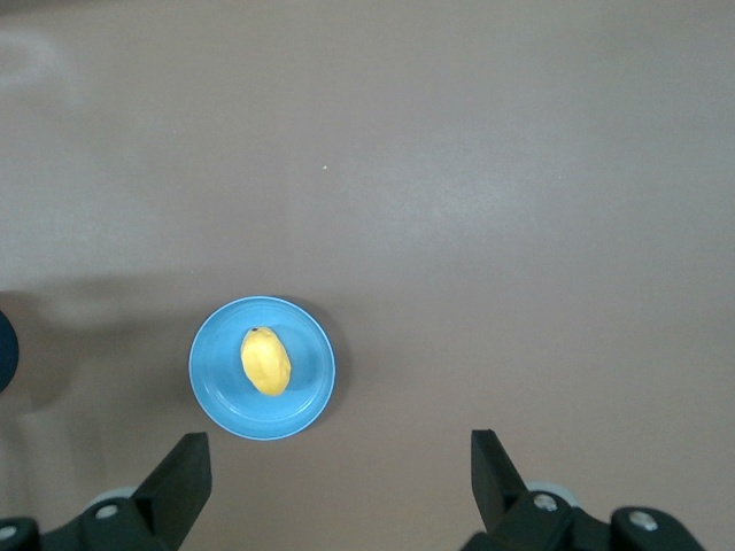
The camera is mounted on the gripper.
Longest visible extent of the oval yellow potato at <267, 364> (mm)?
Approx. 88 mm.
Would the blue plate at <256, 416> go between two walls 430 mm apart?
Yep.
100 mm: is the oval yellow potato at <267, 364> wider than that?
Nope.
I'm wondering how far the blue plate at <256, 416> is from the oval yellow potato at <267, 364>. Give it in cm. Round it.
Approx. 11 cm.
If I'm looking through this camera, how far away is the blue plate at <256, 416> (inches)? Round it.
Approx. 24 in.
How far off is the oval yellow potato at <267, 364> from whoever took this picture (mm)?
Approx. 547 mm.
